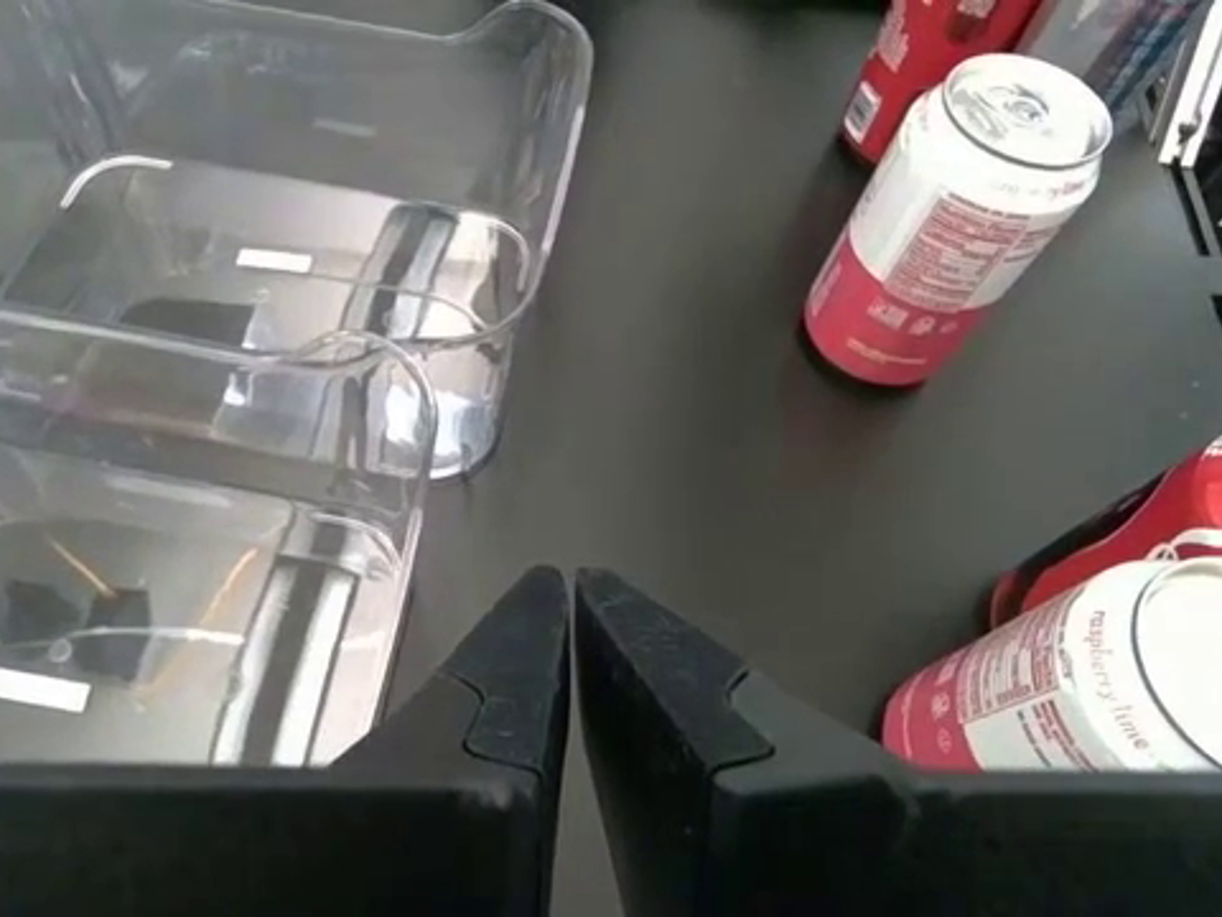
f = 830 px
Question: Camera distance of the pinkish-red can?
Answer: 11.0 inches

Question: Teleop here, how wide is the pinkish-red can so I can set the jaws?
Answer: 2.5 inches

